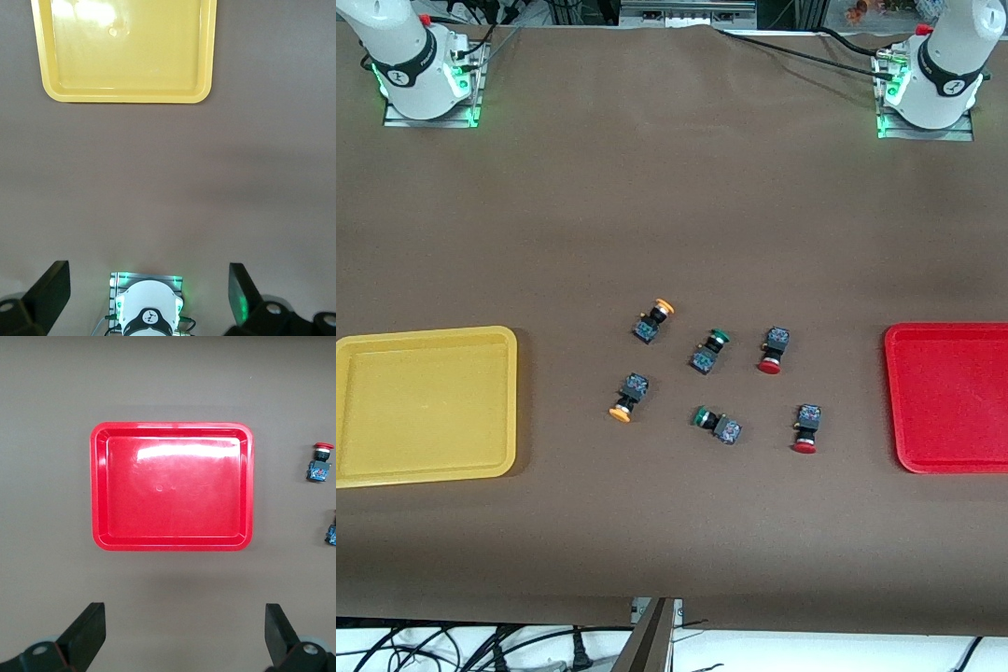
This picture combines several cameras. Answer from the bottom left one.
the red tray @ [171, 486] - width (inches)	13.0
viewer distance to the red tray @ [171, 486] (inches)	22.8
